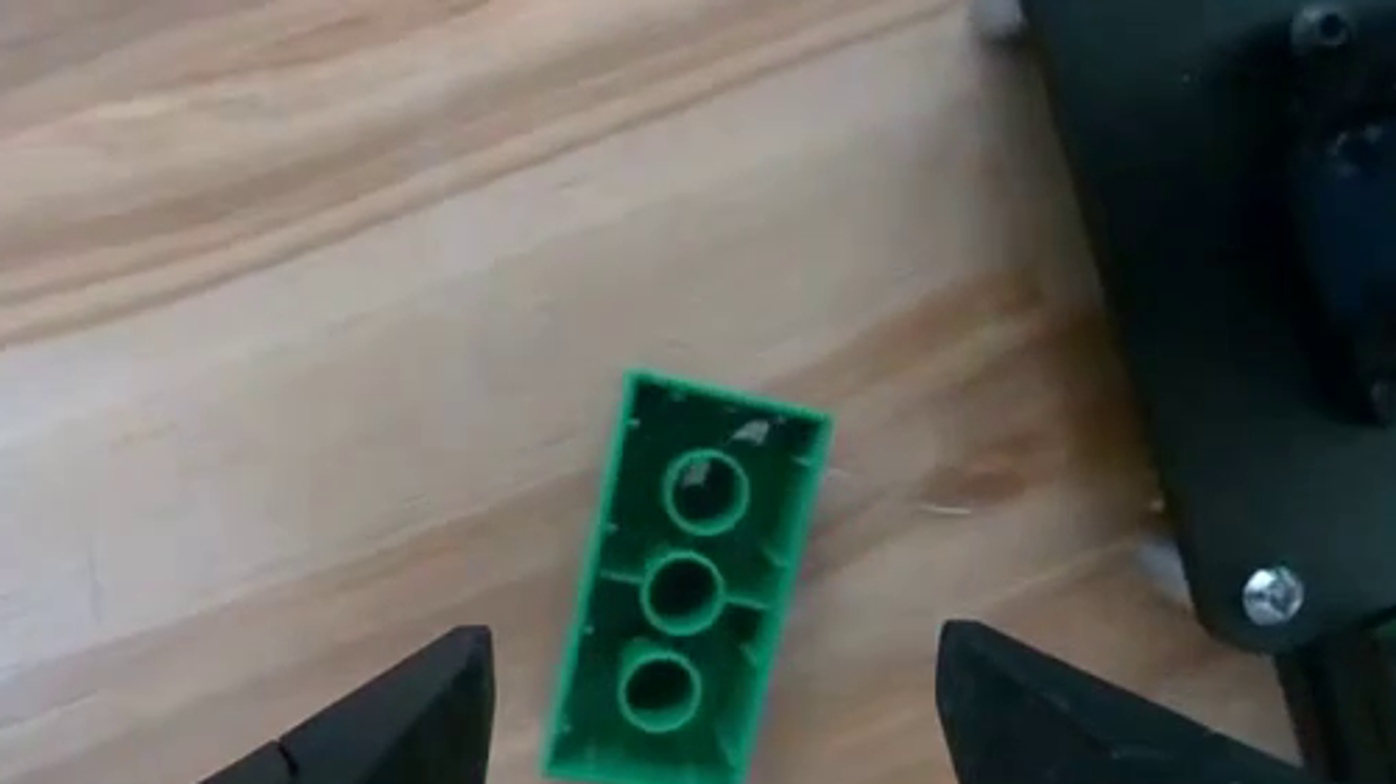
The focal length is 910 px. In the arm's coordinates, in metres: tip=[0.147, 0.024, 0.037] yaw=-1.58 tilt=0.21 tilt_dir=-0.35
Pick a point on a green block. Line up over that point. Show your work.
Green block: pixel (685, 590)
Where the gripper would land: (686, 579)
Error right in the picture ≈ 0.000 m
Error up in the picture ≈ -0.003 m
Picture right, in the arm's axes = (cos(yaw), sin(yaw)) = (cos(-1.58), sin(-1.58)) = (-0.009, -1.000)
Picture up, in the arm's axes = (-sin(yaw), cos(yaw)) = (1.000, -0.009)
Move = error right × picture right + error up × picture up = 0.000 × (-0.009, -1.000) + (-0.003) × (1.000, -0.009) = (-0.003, 0.000) m
New position = tip + move = (0.147, 0.024) + (-0.003, 0.000) = (0.144, 0.024) m
Length of the move = √((-0.003)² + 0.000²) = 0.003 m
Lined up to begin with (within 0.02 m)? 0.003 < 0.02, so yes
